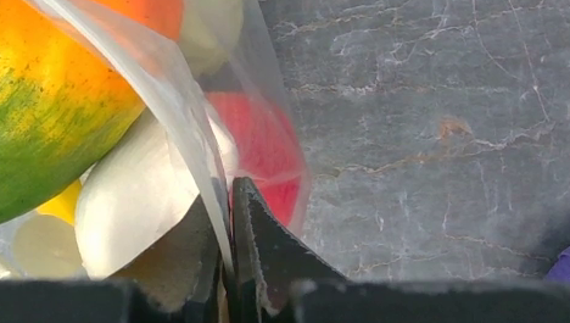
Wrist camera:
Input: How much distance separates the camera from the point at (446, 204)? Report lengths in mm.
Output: 317 mm.
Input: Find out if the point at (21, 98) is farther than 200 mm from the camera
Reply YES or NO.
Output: NO
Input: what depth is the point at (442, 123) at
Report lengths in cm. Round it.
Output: Depth: 31 cm.
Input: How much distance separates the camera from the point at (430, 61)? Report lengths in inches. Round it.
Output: It's roughly 12 in from the lens.
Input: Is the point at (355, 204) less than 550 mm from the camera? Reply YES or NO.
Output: YES
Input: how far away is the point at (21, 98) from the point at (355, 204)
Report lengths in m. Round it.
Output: approx 0.21 m
